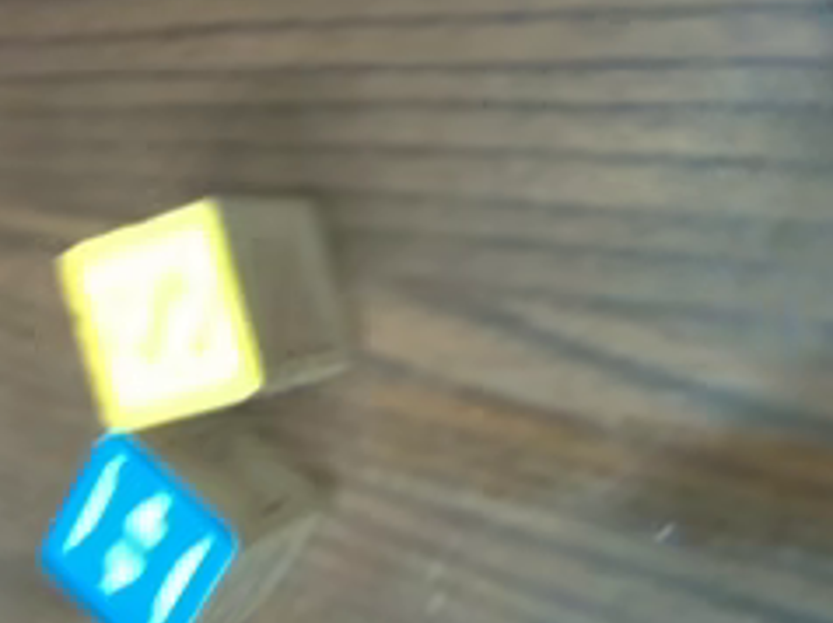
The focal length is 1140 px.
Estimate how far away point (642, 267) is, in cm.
17.6
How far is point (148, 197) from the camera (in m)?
0.21
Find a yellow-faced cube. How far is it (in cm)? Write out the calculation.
Pixel: (197, 288)
Edge pixels: (82, 345), (330, 268)
Size in the image = √((330 - 82)² + (345 - 268)²) = 260 px
Physical size ≈ 4.2 cm
Depth = focal length × physical size / size in the image = 1140 × 4.2 / 260 = 18.4 cm
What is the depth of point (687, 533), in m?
0.18
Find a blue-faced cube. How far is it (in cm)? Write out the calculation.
Pixel: (183, 526)
Edge pixels: (99, 617), (250, 438)
Size in the image = √((250 - 99)² + (617 - 438)²) = 234 px
Physical size ≈ 4.1 cm
Depth = focal length × physical size / size in the image = 1140 × 4.1 / 234 = 20.0 cm
